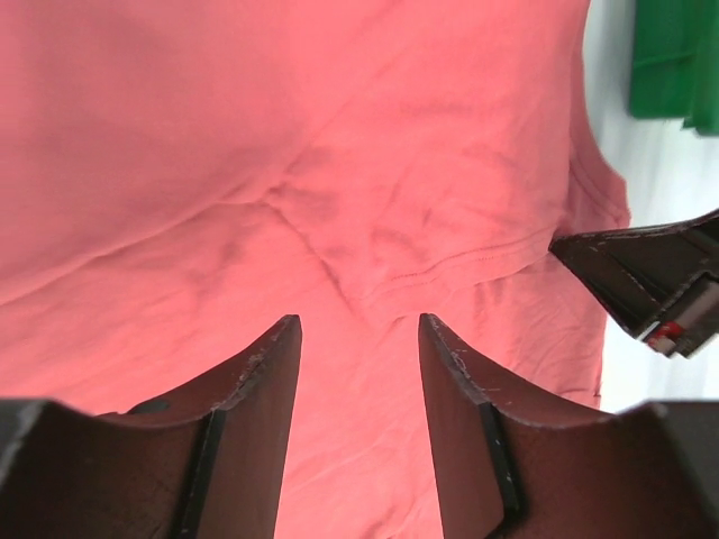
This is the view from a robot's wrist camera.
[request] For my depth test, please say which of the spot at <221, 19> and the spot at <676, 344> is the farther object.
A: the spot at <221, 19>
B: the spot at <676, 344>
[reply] B
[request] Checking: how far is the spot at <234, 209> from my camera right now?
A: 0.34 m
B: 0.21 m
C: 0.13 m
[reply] B
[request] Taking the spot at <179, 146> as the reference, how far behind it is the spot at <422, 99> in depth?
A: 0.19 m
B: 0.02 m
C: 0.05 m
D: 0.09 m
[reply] C
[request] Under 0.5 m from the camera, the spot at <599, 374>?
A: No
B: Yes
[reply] B
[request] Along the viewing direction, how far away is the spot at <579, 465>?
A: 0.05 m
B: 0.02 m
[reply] A
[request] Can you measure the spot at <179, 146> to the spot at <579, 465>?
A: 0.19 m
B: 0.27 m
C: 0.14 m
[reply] A
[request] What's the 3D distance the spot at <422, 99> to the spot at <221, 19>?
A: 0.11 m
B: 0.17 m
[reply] A
